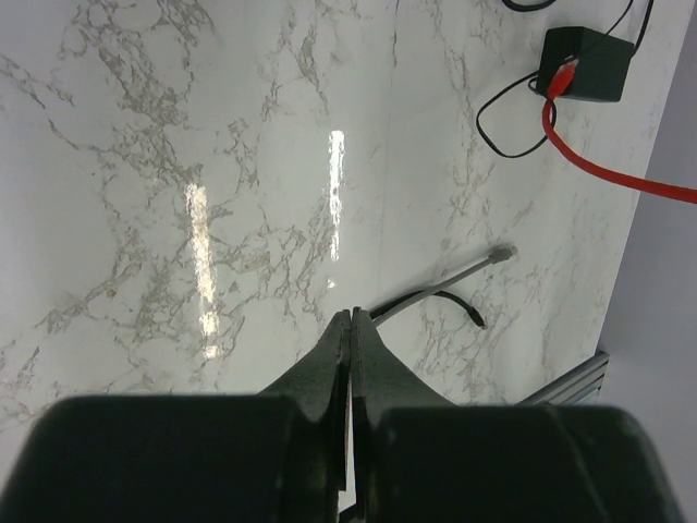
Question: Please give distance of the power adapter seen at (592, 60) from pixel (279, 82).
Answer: 31.2 centimeters

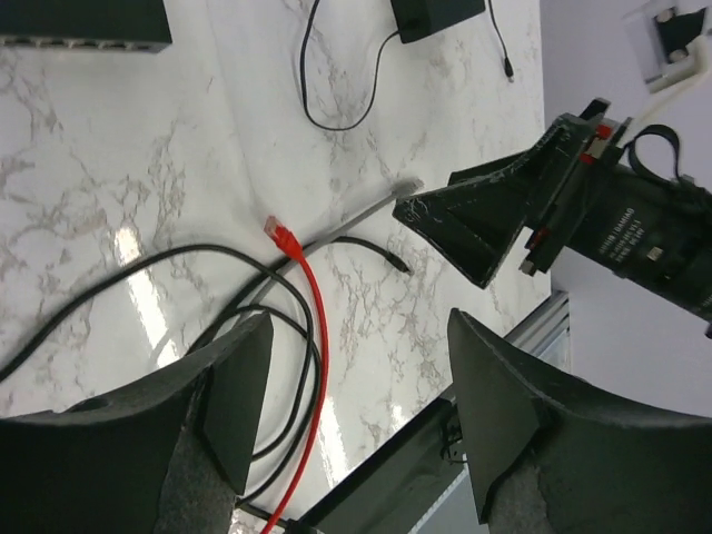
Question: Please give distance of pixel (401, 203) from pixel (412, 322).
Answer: 22.6 centimeters

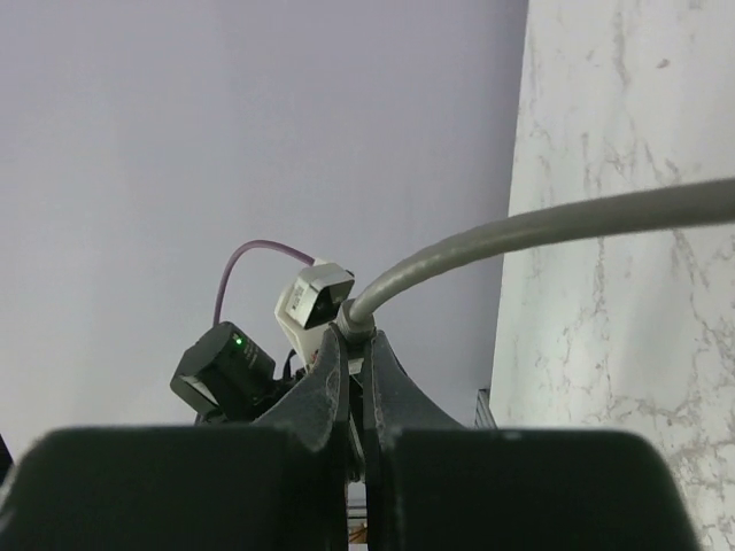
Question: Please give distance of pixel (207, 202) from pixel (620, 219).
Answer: 69.1 centimeters

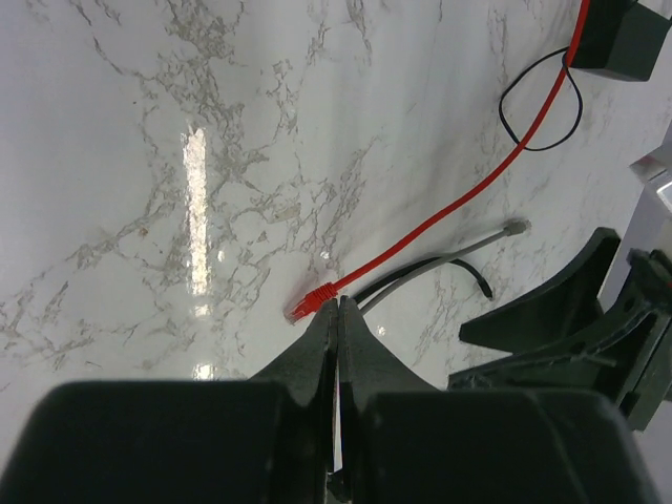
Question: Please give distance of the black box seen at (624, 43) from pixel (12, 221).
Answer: 48.6 centimeters

